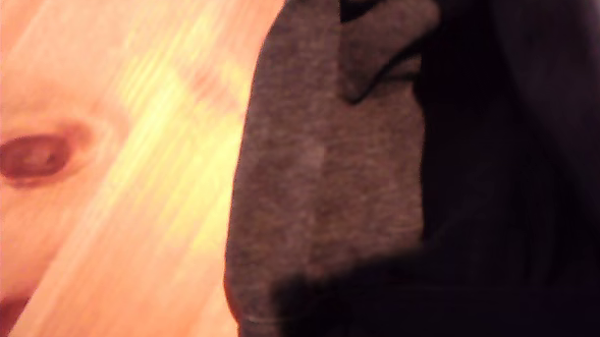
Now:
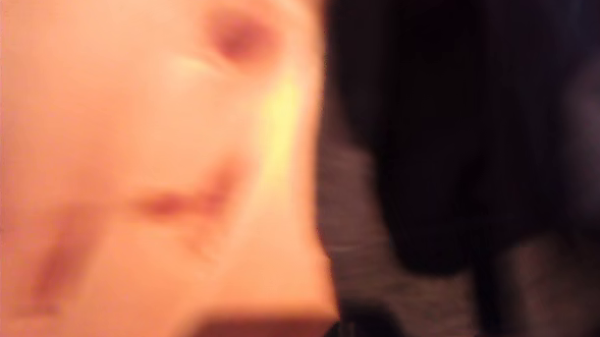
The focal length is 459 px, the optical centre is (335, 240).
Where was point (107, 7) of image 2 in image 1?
out of view
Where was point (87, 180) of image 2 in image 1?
out of view
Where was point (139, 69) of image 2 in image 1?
out of view
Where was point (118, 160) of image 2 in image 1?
out of view
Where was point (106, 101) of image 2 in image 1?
out of view
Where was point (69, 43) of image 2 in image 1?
out of view
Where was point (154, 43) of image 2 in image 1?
out of view
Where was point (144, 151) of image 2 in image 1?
out of view
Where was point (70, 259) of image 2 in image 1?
out of view
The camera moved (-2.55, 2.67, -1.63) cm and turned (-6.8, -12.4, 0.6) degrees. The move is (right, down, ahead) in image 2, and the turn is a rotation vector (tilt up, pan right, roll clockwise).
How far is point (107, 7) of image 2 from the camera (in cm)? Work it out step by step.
Same point in image 1: out of view, so can't triangulate
Depth by eye ~ 17.7 cm
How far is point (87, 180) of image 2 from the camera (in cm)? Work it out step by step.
Same point in image 1: out of view, so can't triangulate
Depth by eye ~ 18.3 cm
